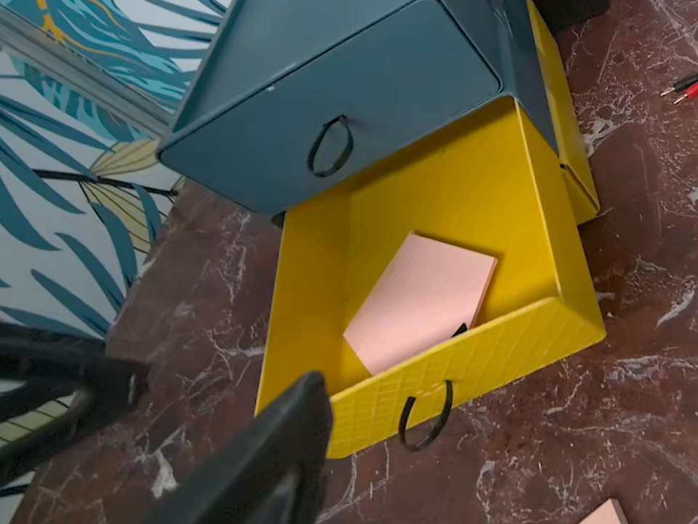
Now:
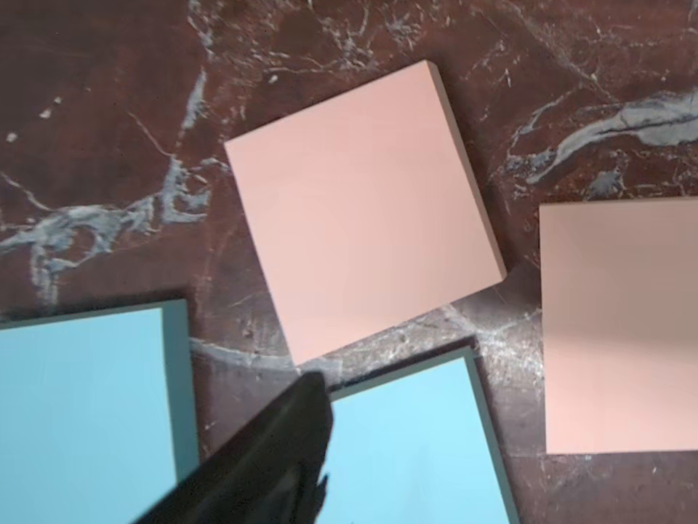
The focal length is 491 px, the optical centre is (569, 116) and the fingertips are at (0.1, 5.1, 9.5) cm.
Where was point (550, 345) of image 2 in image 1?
out of view
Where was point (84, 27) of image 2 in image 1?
[423, 511]
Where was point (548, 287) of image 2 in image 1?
out of view
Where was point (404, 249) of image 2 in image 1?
out of view
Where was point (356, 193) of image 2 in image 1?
out of view
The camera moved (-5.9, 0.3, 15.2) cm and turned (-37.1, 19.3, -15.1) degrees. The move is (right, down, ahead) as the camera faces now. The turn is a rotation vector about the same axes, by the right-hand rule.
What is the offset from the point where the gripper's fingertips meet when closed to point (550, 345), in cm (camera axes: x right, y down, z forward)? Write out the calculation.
Match in image 1: out of view, so can't triangulate
Depth by eye ≈ 16.8 cm
Right of the camera ≈ -0.7 cm
Down from the camera ≈ 7.3 cm
From the fingertips = (right, down, depth) - fingertips = (-0.7, 7.3, 16.8) - (0.1, 5.1, 9.5) = (-0.8, 2.2, 7.3) cm
Between the fingers? no
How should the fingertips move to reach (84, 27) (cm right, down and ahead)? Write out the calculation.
Match in image 1: (423, 511)
Lens distortion: small
Without the rotation = (423, 511) rotated by (37.1, -19.3, 15.1) degrees = (216, 93)
Disparity in x = 216 - 84 = 132 px
Pixels from centre = 216 - 569 = -353 px
Depth = (focal length * move right - pixels from centre * move ahead) / disparity = (491 * (-5.9) - (-353) * 15.2) / 132 = (-2896.9 - (-5365.6)) / 132 = 2468.7 / 132 = 18.7 cm
Right of the camera ≈ -18.5 cm
Down from the camera ≈ -3.2 cm
From the fingertips = (right, down, depth) - fingertips = (-18.5, -3.2, 18.7) - (0.1, 5.1, 9.5) = (-18.6, -8.3, 9.2) cm
Between the fingers? no
